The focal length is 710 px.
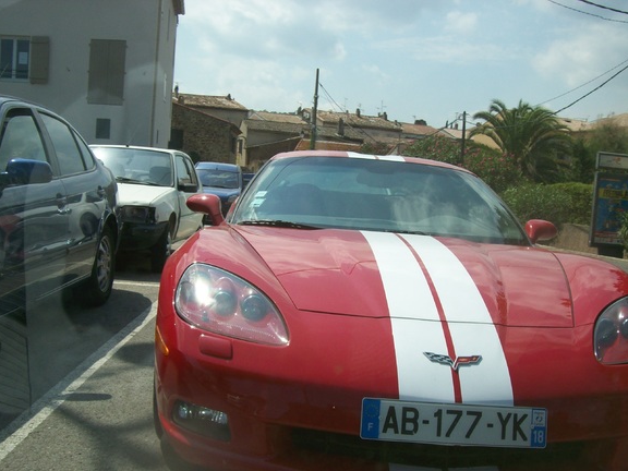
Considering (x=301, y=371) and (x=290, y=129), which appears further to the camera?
(x=290, y=129)

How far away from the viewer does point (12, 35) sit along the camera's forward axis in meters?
26.6

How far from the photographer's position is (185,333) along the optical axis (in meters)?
2.31

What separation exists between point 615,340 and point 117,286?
18.0 ft

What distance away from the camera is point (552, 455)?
7.10 feet

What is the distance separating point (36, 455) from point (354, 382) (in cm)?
156

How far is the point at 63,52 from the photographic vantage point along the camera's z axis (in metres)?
26.9

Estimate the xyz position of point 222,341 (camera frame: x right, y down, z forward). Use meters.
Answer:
(-0.29, 0.34, 2.24)

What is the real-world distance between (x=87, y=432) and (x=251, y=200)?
1.35 meters

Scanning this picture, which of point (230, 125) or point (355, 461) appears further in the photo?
point (230, 125)

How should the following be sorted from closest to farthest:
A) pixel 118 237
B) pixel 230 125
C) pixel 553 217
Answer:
pixel 118 237, pixel 553 217, pixel 230 125

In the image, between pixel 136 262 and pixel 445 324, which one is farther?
pixel 136 262

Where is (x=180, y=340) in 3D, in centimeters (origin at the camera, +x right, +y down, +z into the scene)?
(-43, 34, 230)

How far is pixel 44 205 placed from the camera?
4.36 metres

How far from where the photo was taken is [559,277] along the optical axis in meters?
2.78

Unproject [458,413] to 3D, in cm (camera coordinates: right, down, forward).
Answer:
(43, 52, 207)

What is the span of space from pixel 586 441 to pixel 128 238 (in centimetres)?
614

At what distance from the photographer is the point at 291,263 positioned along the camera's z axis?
2.66m

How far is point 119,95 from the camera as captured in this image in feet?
89.2

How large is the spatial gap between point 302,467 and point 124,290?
497 cm

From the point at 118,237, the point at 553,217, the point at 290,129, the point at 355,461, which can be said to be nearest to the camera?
the point at 355,461

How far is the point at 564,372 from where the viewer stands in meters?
2.20

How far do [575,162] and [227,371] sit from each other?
1540 inches
